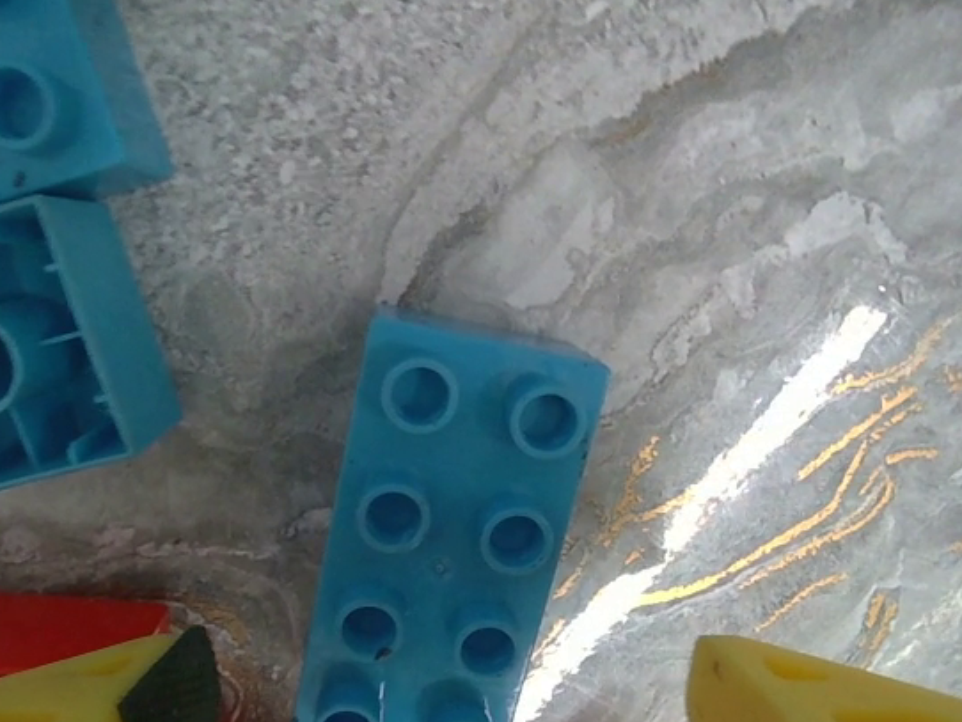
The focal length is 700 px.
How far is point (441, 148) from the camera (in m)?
0.100
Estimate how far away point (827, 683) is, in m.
0.073
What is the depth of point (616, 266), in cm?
10.5
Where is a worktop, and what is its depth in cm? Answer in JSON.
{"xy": [783, 252], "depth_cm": 10.5}
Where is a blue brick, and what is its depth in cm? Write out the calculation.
Position in the image: (455, 545)
Edges: (331, 528), (554, 572)
Apparent size = √((554 - 331)² + (572 - 528)²) = 227 px
Physical size ≈ 3.0 cm
Distance from the camera = focal length × physical size / apparent size = 700 × 3.0 / 227 = 9.3 cm
